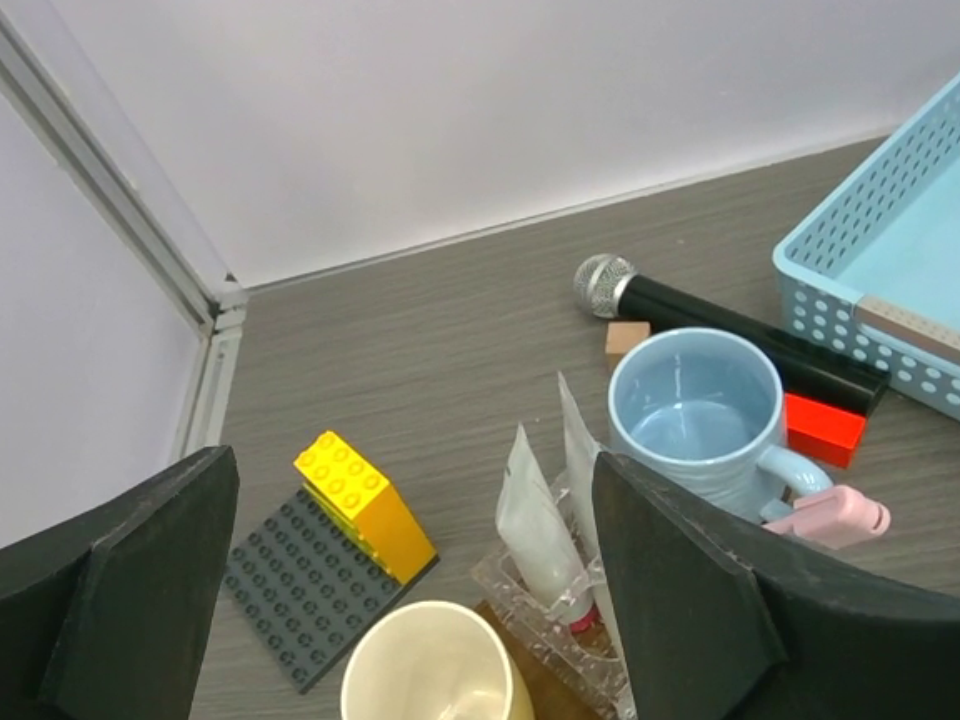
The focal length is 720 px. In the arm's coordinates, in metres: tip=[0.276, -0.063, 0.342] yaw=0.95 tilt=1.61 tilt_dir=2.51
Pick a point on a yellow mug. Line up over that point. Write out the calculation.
Yellow mug: at (437, 705)
Where the gripper would land: below the picture
Offset right in the picture ~ -0.073 m
Offset up in the picture ~ 0.046 m
Picture right, in the arm's axes = (cos(yaw), sin(yaw)) = (cos(0.95), sin(0.95)) = (0.582, 0.813)
Picture up, in the arm's axes = (-sin(yaw), cos(yaw)) = (-0.813, 0.582)
Move = offset right * picture right + offset up * picture up = -0.073 * (0.582, 0.813) + 0.046 * (-0.813, 0.582) = (-0.080, -0.033) m
Goal = tip + move = (0.276, -0.063) + (-0.080, -0.033) = (0.196, -0.096) m
Distance to move = sqrt((-0.080)**2 + (-0.033)**2) = 0.087 m
Lined up before the move (within 0.02 m)? 0.087 >= 0.02, so no
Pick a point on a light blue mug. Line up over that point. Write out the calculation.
Light blue mug: at (697, 389)
Where the gripper would land: below the picture
Offset right in the picture ~ 0.106 m
Offset up in the picture ~ 0.210 m
Picture right, in the arm's axes = (cos(yaw), sin(yaw)) = (cos(0.95), sin(0.95)) = (0.582, 0.813)
Picture up, in the arm's axes = (-sin(yaw), cos(yaw)) = (-0.813, 0.582)
Move = offset right * picture right + offset up * picture up = 0.106 * (0.582, 0.813) + 0.210 * (-0.813, 0.582) = (-0.109, 0.208) m
Goal = tip + move = (0.276, -0.063) + (-0.109, 0.208) = (0.167, 0.145) m
Distance to move = sqrt((-0.109)**2 + 0.208**2) = 0.235 m
Lined up before the move (within 0.02 m)? 0.235 >= 0.02, so no
